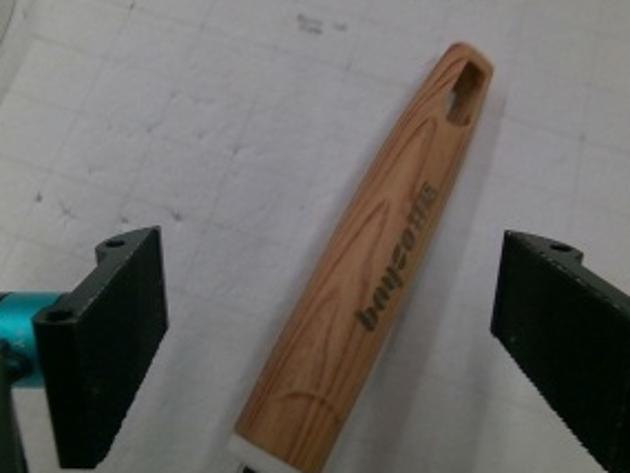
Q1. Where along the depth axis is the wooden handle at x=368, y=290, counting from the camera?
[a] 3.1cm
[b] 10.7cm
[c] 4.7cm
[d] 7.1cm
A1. [b]

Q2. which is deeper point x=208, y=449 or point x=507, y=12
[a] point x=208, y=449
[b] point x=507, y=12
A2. [b]

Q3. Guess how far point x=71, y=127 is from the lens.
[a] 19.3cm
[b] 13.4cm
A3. [b]

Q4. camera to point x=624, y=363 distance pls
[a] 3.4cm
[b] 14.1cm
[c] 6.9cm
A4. [c]

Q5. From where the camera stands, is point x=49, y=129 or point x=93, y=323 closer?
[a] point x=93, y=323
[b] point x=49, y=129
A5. [a]

